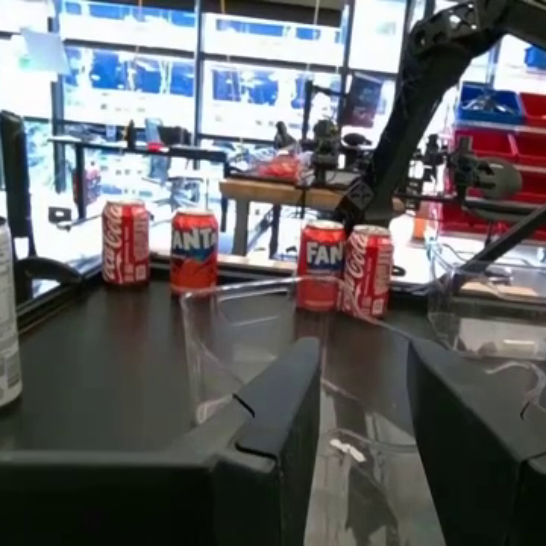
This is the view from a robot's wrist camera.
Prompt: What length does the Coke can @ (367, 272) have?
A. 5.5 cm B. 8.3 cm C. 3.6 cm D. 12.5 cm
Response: D.

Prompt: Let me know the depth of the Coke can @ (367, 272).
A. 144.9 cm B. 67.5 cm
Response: B.

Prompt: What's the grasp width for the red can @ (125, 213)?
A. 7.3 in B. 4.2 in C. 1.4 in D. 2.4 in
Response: D.

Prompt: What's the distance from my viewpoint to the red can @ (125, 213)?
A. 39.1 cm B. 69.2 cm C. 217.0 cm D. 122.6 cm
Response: B.

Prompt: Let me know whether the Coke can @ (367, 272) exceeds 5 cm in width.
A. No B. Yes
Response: B.

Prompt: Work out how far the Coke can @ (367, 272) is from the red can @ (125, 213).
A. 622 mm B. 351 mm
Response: B.

